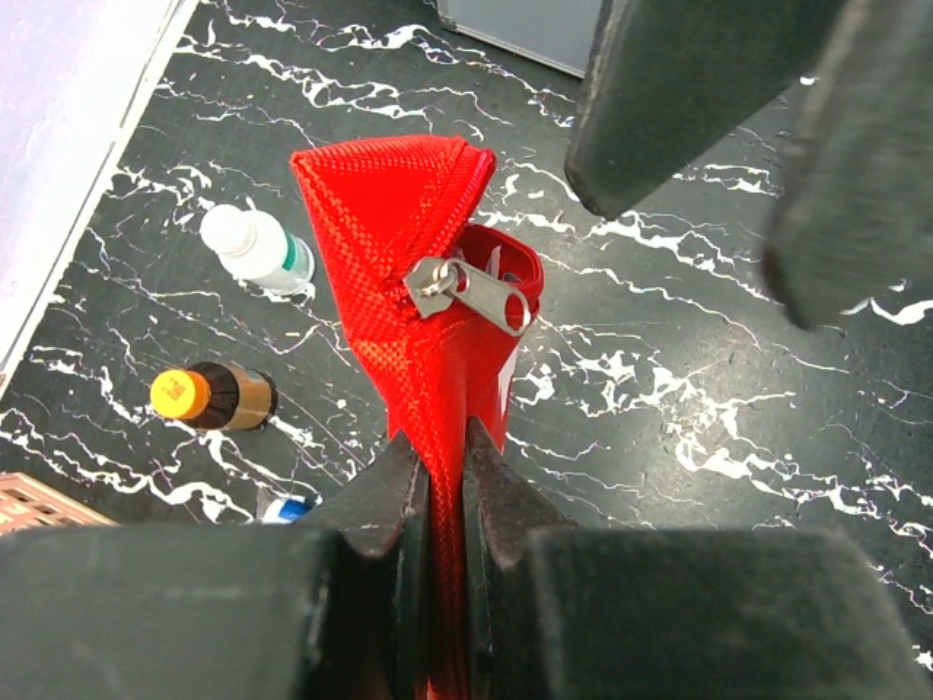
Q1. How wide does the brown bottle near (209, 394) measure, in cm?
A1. 4.3 cm.

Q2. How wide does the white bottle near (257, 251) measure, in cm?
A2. 4.5 cm.

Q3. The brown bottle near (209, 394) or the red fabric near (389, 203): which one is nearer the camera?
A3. The red fabric.

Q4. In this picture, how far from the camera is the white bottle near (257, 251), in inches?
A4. 14.1 in.

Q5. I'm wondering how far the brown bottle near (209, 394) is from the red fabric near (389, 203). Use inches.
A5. 11.6 in.

